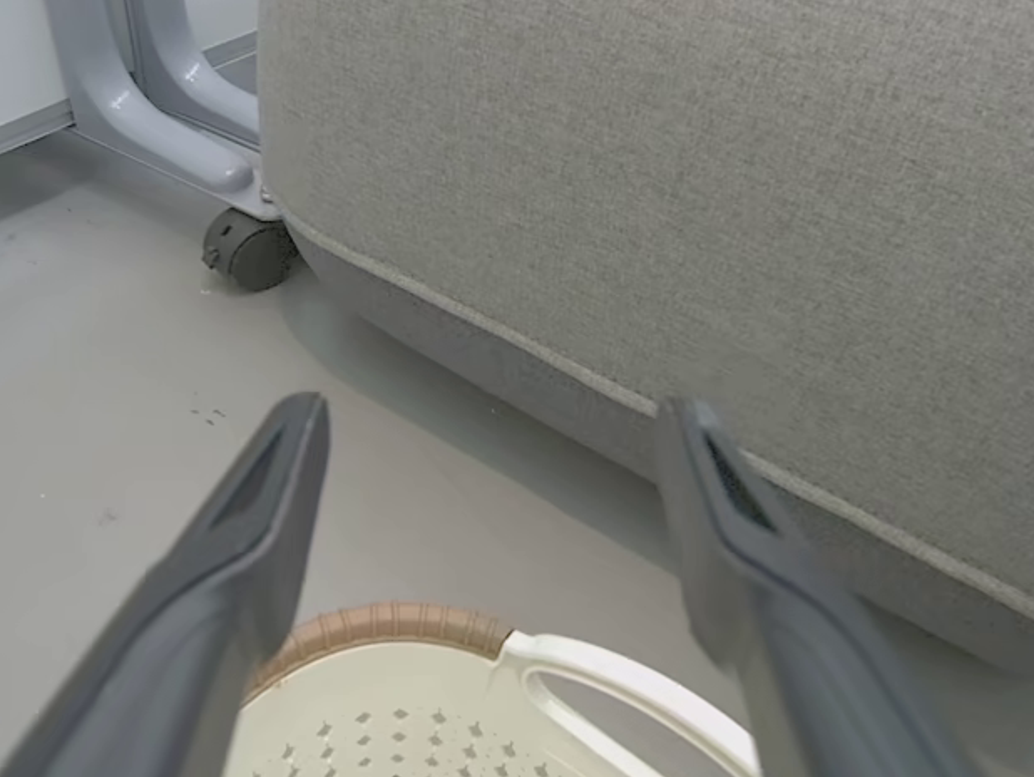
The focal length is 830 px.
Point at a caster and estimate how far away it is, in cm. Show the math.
Location: (250, 246)
Endpoints: (211, 224), (287, 275)
Size in pixels = √((287 − 211)² + (275 − 224)²) = 92 px
Actual size ≈ 6.0 cm
Distance = focal length × actual size / size in pixels = 830 × 6.0 / 92 = 54.1 cm
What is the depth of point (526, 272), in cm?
36.4
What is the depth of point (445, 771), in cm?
27.3
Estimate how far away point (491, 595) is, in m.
0.413
